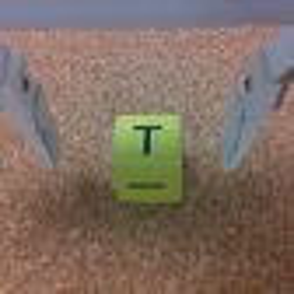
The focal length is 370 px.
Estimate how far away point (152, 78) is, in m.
0.275
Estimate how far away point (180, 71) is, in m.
0.279
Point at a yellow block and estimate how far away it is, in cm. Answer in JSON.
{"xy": [152, 159], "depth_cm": 17.2}
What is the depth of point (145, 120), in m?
0.187
